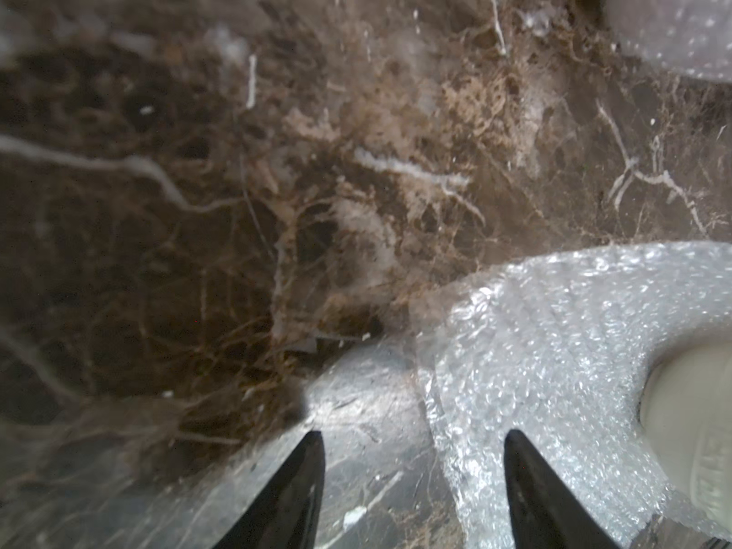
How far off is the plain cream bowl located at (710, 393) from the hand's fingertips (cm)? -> 20.8 cm
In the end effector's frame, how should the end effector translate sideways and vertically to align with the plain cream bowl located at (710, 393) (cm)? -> right by 18.5 cm, then down by 5.9 cm
